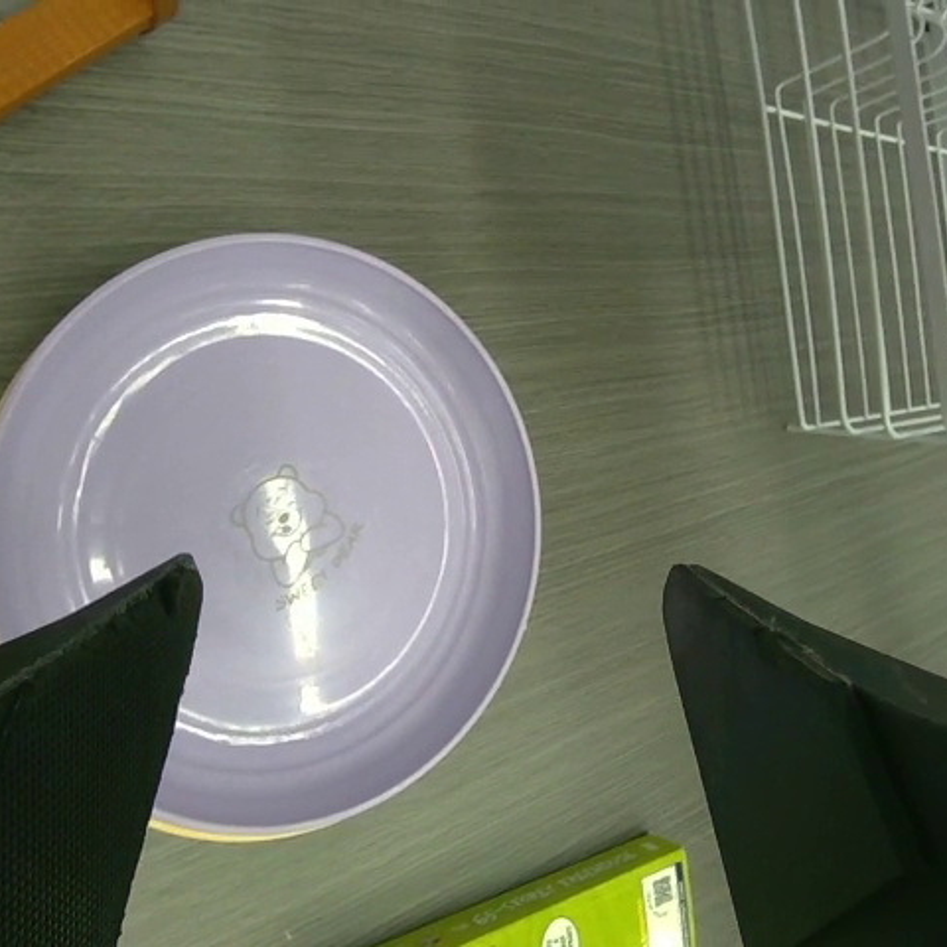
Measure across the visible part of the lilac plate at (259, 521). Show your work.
True span: about 19.6 cm
Opposite edges: (64, 320), (463, 733)
Span in pixels = sqrt((463 - 64)^2 + (733 - 320)^2) = 574 px
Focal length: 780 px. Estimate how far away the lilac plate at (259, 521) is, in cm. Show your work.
Depth = focal length * true span / span in pixels = 780 * 19.6 / 574 = 26.6 cm
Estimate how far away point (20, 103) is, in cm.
24.3
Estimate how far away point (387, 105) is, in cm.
33.9
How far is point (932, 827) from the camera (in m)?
0.070
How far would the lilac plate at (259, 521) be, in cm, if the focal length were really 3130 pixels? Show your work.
Depth = focal length * true span / span in pixels = 3130 * 19.6 / 574 = 106.9 cm
